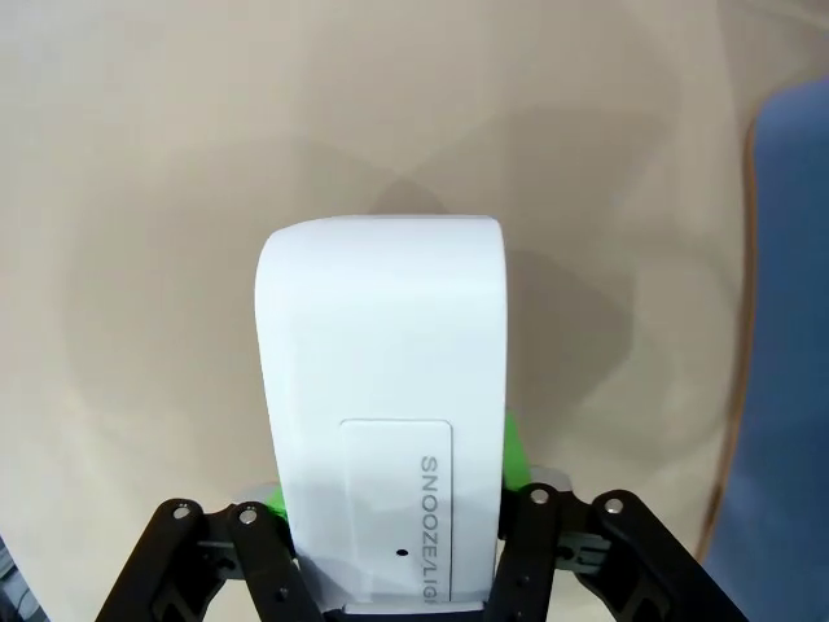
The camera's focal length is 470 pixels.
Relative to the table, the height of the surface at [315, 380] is 7.0 centimeters.
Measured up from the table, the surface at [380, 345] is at 7.0 centimeters.
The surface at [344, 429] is 7.0 centimeters above the table.
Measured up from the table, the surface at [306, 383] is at 7.0 centimeters.
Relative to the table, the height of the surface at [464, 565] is 6.9 centimeters.
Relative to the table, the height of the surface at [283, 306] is 7.0 centimeters.
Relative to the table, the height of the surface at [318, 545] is 7.0 centimeters.
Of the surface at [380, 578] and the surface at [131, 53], the surface at [380, 578] is higher.
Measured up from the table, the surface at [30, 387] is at 0.0 centimeters.
